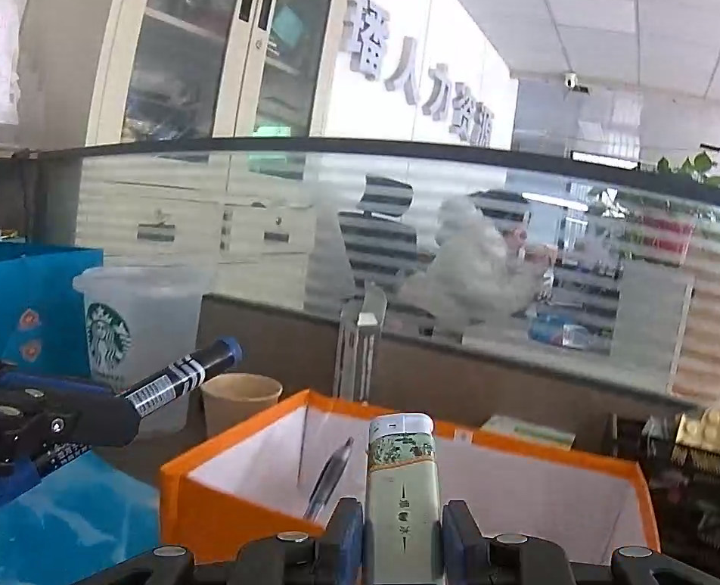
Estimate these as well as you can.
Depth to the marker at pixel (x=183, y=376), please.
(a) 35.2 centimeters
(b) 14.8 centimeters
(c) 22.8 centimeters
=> c
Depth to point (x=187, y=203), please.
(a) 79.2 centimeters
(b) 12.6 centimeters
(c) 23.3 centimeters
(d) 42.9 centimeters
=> a
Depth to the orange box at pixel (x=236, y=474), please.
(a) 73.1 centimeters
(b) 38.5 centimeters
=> b
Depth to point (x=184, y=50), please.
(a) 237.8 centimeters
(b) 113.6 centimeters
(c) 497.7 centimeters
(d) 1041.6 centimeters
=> b
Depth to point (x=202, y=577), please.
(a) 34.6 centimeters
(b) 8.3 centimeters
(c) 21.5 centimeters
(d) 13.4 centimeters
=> b
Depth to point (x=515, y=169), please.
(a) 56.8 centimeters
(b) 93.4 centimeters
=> a
